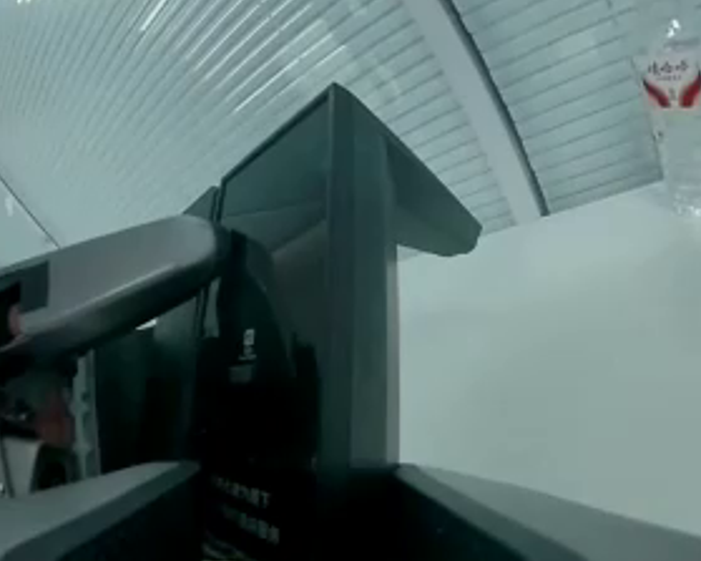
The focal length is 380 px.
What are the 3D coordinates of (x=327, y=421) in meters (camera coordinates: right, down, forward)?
(-0.006, 0.038, 0.098)

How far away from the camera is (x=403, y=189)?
0.143 meters

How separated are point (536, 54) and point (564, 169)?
0.142 m

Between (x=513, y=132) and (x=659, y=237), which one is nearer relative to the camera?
(x=659, y=237)

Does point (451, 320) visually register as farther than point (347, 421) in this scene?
Yes

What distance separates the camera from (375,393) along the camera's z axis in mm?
106

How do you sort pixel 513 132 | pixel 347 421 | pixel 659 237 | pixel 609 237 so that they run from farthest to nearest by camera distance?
1. pixel 513 132
2. pixel 609 237
3. pixel 659 237
4. pixel 347 421

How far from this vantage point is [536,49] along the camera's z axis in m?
0.365

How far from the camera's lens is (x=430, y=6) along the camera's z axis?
0.342m

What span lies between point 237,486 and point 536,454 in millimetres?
227

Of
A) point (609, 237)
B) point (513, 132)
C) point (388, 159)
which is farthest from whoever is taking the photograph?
point (513, 132)

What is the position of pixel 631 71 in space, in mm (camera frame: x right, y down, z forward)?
(310, -225, 340)

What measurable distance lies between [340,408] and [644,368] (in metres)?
0.265

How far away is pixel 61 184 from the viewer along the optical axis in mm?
750

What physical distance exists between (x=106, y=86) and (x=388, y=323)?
2.323ft

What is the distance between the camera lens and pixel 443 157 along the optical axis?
486 mm

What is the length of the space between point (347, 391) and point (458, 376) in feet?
0.886

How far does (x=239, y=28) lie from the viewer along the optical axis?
1.452ft

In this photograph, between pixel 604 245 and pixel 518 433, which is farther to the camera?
pixel 604 245

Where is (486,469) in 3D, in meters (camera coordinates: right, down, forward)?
(0.103, 0.138, 0.260)

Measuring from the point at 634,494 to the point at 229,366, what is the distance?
247 mm

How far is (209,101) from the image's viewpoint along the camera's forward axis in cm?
52.5

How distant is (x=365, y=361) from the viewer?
0.106 metres
